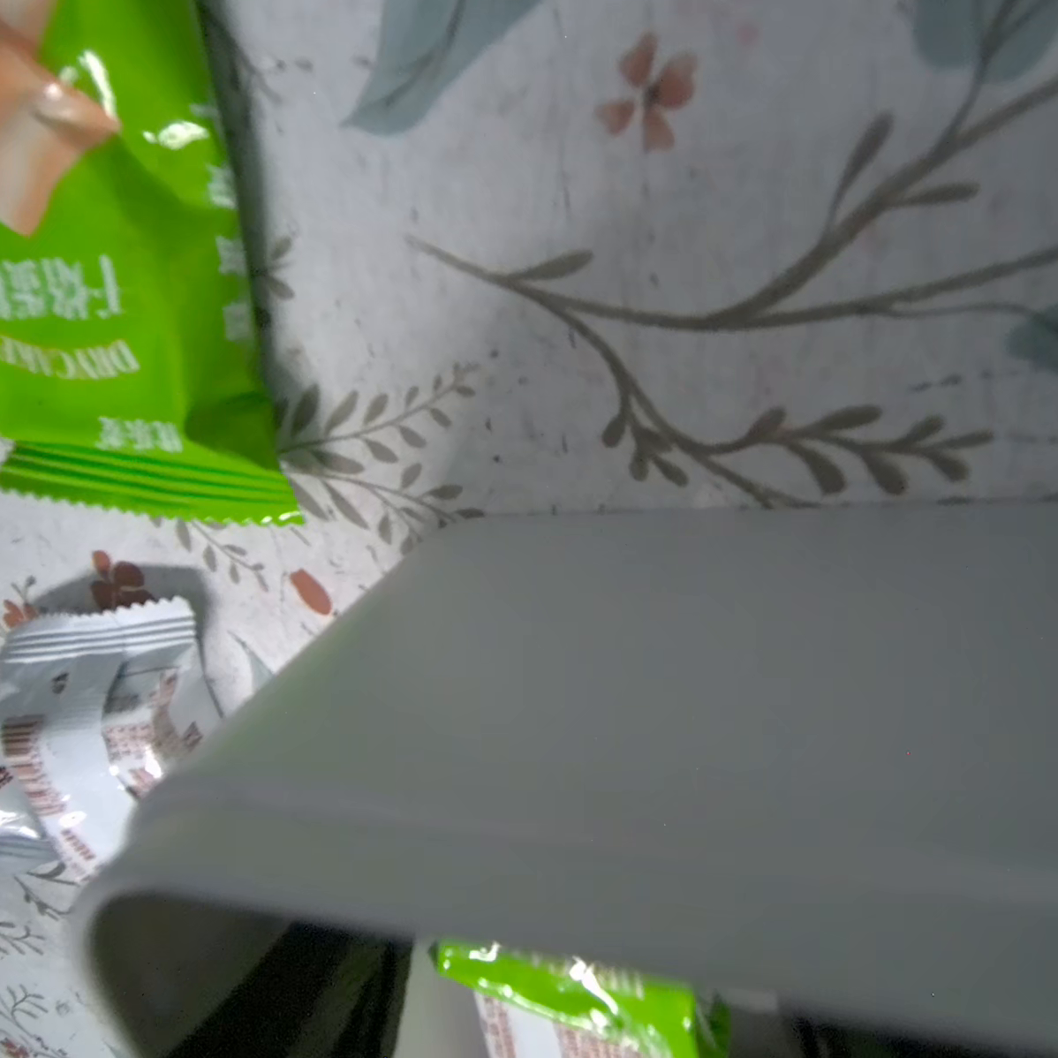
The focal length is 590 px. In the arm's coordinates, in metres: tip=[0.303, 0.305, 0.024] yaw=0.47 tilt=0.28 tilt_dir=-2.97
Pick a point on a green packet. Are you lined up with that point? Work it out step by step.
Green packet: pixel (48, 103)
Spot straight below the gripper: (620, 783)
Offset right in the image: about -0.071 m
Offset up in the image: about 0.099 m
Image right, in the arm's axes = (cos(yaw), sin(yaw)) = (cos(0.47), sin(0.47)) = (0.892, 0.453)
Image up, in the arm's axes = (-sin(yaw), cos(yaw)) = (-0.453, 0.892)
Move = offset right * image right + offset up * image up = -0.071 * (0.892, 0.453) + 0.099 * (-0.453, 0.892) = (-0.108, 0.056) m
Target = tip + move = (0.303, 0.305) + (-0.108, 0.056) = (0.195, 0.361) m
Length of the move = sqrt((-0.108)^2 + 0.056^2) = 0.122 m
Lined up (within 0.02 m)? 0.122 >= 0.02, so no
